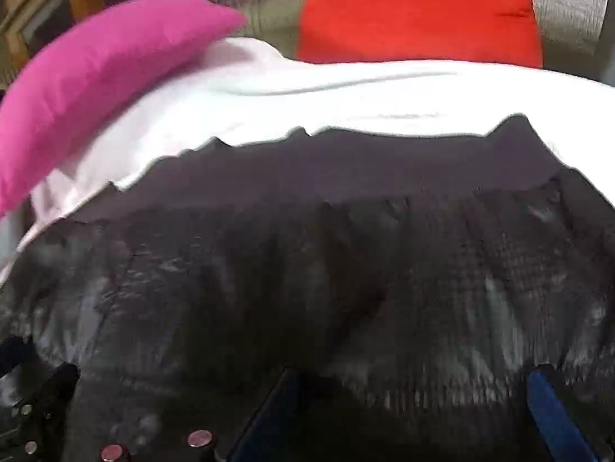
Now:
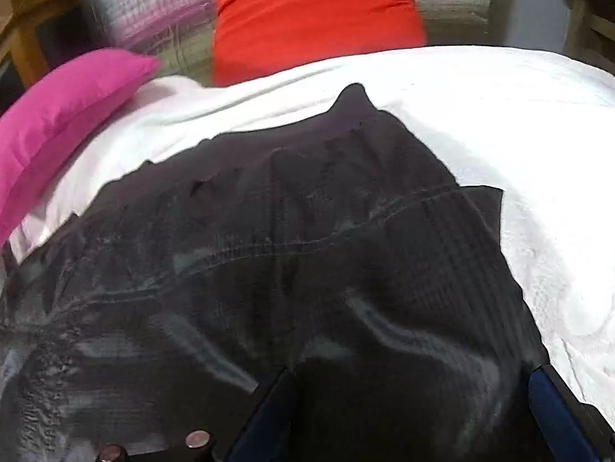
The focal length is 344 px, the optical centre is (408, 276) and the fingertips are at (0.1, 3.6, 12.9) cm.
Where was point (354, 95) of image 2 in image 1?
[521, 131]
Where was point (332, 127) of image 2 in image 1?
[498, 165]
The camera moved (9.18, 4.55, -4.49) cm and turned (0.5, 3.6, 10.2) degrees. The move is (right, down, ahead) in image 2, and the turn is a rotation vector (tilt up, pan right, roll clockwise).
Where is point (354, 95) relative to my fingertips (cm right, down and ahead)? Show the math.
Match in image 1: (521, 131)
Lens distortion: too large to triangulate
Estimated depth ≈ 28.1 cm
Right of the camera ≈ -5.0 cm
Down from the camera ≈ -16.6 cm
Offset = (right, down, depth) − fingertips = (-5.0, -16.6, 28.1) − (0.1, 3.6, 12.9) = (-5.1, -20.2, 15.2) cm
Is that point where the fingertips would close? no
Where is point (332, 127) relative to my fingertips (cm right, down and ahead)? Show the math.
Match in image 1: (498, 165)
Lens distortion: too large to triangulate
Estimated depth ≈ 25.0 cm
Right of the camera ≈ -6.0 cm
Down from the camera ≈ -11.9 cm
Offset = (right, down, depth) − fingertips = (-6.0, -11.9, 25.0) − (0.1, 3.6, 12.9) = (-6.1, -15.5, 12.1) cm
Is that point where the fingertips would close? no
